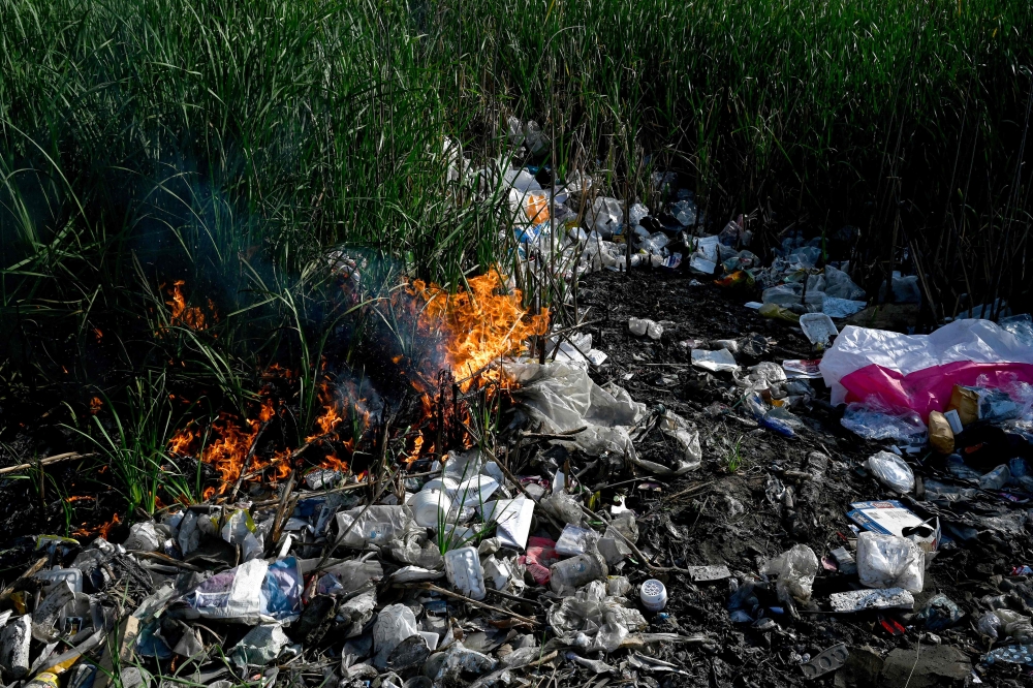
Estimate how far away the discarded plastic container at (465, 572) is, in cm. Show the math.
Edges: (467, 546), (478, 600)
Real size: about 14.3 cm
Apparent size = sqrt((478 - 467)^2 + (600 - 546)^2) = 55 px
Focal length: about 880 px
Depth = focal length * real size / apparent size = 880 * 14.3 / 55 = 228.8 cm
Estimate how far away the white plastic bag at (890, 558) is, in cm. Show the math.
Edges: (856, 562), (924, 562)
Real size: about 18.8 cm
Apparent size = 924 - 856 = 68 px
Depth = focal length * real size / apparent size = 880 * 18.8 / 68 = 243.3 cm
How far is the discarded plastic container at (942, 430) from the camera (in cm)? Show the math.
Edges: (939, 411), (942, 454)
Real size: about 15.0 cm
Apparent size = sqrt((942 - 939)^2 + (454 - 411)^2) = 43 px
Depth = focal length * real size / apparent size = 880 * 15.0 / 43 = 307.0 cm
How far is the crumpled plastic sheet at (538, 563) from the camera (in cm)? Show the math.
Edges: (540, 536), (540, 584)
Real size: about 13.5 cm
Apparent size = 584 - 536 = 48 px
Depth = focal length * real size / apparent size = 880 * 13.5 / 48 = 247.5 cm
